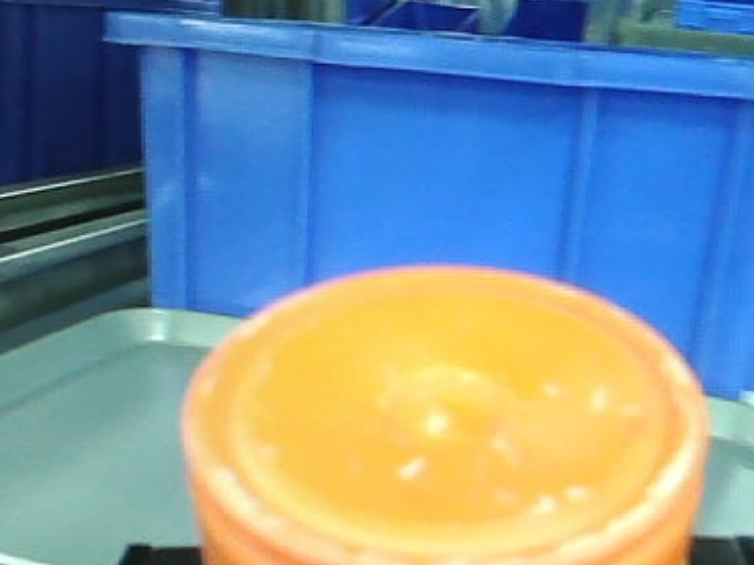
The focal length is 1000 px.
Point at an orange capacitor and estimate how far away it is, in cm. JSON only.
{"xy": [445, 551], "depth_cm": 7.3}
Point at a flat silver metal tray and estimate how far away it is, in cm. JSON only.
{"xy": [21, 459], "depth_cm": 39.5}
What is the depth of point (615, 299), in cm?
48.2
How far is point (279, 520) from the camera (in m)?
0.07
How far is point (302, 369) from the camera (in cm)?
9.0
